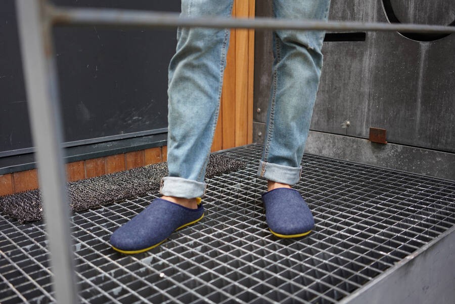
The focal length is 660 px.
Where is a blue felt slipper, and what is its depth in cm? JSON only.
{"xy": [154, 226], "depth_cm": 161.5}
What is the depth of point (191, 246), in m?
1.659
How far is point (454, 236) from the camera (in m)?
1.763
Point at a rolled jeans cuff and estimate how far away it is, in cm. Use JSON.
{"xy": [182, 187], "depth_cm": 166.8}
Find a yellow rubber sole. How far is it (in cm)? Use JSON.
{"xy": [155, 245], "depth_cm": 162.1}
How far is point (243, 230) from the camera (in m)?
1.737
